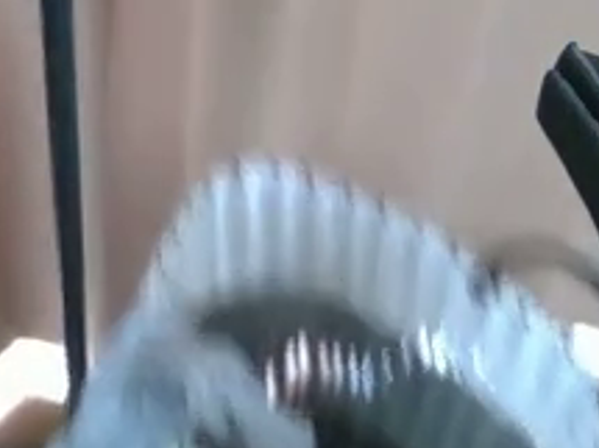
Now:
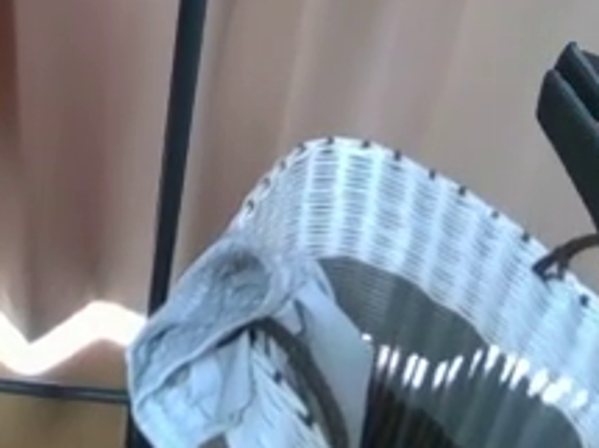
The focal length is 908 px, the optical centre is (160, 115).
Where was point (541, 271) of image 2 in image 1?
[476, 289]
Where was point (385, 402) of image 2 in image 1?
[332, 430]
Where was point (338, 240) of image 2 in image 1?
[261, 280]
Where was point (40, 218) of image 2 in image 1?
out of view
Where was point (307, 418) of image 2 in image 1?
out of view
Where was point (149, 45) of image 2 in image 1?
[27, 96]
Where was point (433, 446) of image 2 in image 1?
out of view
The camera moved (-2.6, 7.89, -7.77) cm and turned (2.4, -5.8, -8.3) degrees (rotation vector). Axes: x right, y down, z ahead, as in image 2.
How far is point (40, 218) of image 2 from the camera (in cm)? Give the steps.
Match in image 1: out of view, so can't triangulate
Depth by eye ≈ 111.5 cm
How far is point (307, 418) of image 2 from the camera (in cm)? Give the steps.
Match in image 1: out of view, so can't triangulate
Depth by eye ≈ 58.9 cm
